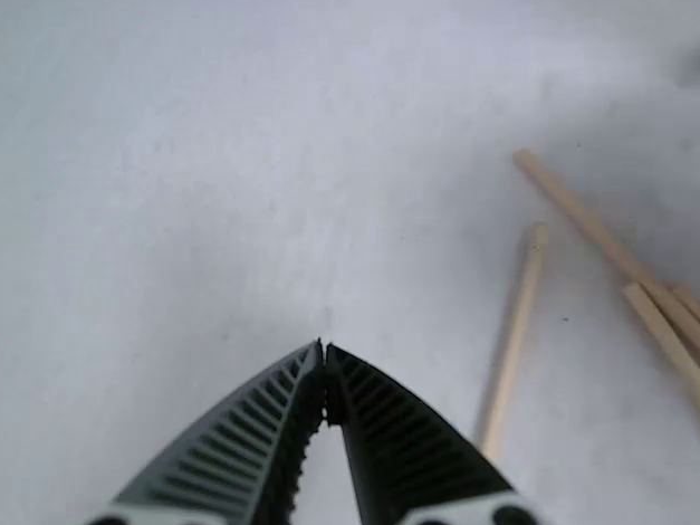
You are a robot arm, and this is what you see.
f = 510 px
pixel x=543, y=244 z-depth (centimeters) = 16.6
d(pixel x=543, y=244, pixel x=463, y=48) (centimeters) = 8.5
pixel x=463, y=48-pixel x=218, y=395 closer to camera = pixel x=218, y=395
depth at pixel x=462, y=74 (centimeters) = 19.4
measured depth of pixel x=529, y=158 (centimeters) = 17.6
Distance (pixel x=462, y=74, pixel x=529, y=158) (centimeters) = 4.4
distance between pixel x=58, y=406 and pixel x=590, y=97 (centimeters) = 21.9
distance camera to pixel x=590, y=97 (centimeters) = 18.0
